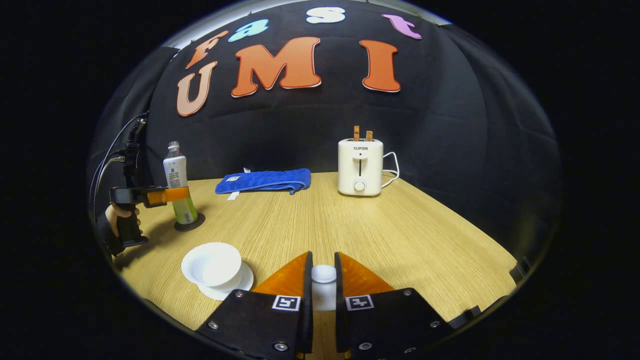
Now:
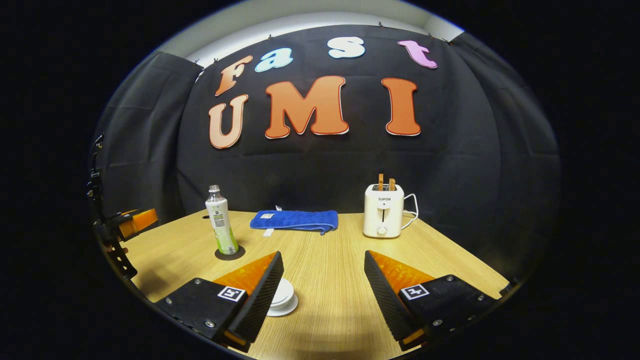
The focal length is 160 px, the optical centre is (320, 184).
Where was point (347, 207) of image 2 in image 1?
[320, 167]
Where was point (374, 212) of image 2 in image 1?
[349, 164]
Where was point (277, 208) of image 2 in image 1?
[245, 170]
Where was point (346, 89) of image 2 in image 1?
[321, 47]
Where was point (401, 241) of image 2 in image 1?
[382, 200]
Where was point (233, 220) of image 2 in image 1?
[197, 188]
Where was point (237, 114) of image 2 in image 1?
[204, 80]
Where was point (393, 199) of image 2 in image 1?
[371, 148]
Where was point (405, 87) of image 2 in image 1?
[385, 49]
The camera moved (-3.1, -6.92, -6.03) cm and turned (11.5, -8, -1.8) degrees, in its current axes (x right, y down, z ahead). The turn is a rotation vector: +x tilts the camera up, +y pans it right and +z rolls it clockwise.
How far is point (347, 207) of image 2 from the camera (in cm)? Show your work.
Same point in image 1: (320, 167)
Lens distortion: small
With the camera's turn undone = (320, 167) rotated by (-11.5, 8, 1.8) degrees = (343, 200)
Shift in y = 200 - 207 = -7 px, too small to triangulate
Depth ≈ 73.9 cm
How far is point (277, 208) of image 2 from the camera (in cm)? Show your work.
Same point in image 1: (245, 170)
Lens distortion: small
With the camera's turn undone = (245, 170) rotated by (-11.5, 8, 1.8) degrees = (271, 200)
Shift in y = 200 - 208 = -8 px, too small to triangulate
Depth ≈ 76.4 cm
